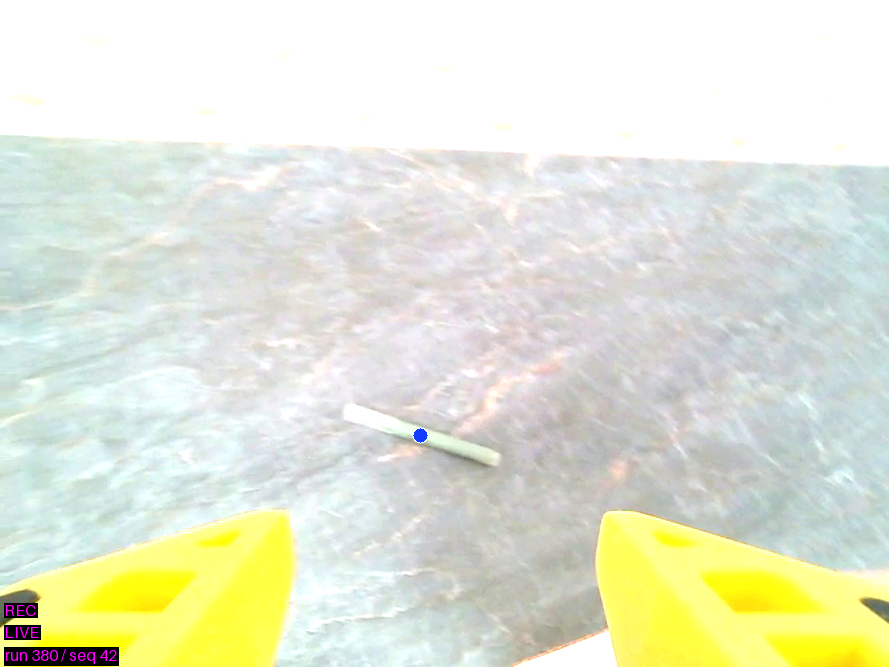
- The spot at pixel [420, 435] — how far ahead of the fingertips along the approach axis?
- The remaining forward travel before the fingers are even with the spot at pixel [420, 435] is 0.27 m.
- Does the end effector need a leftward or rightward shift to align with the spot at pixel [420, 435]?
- Horizontally, the spot at pixel [420, 435] is offset from the gripper to the left.
